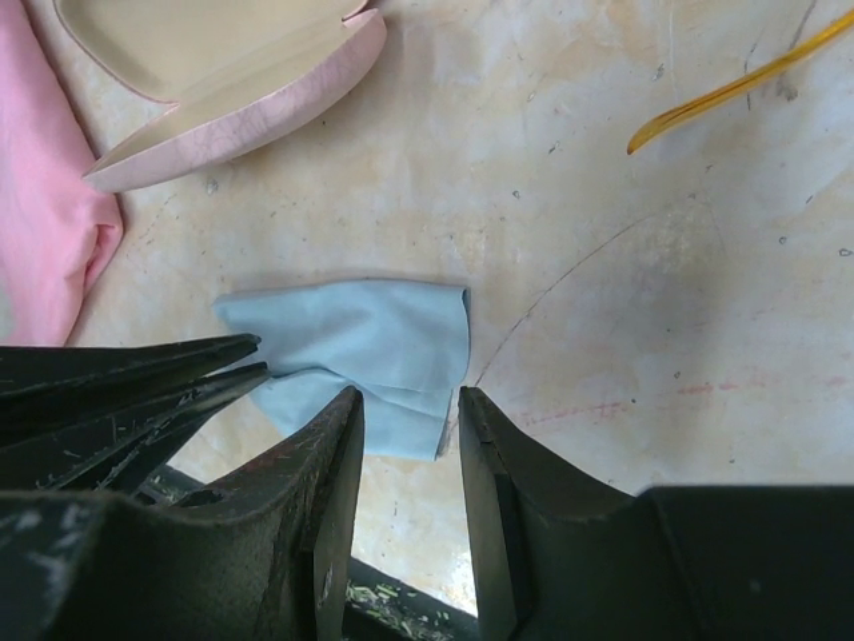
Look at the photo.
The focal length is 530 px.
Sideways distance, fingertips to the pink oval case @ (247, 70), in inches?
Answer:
left by 2.8 inches
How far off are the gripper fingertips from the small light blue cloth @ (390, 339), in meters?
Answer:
0.052 meters
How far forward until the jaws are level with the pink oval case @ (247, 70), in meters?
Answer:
0.140 meters
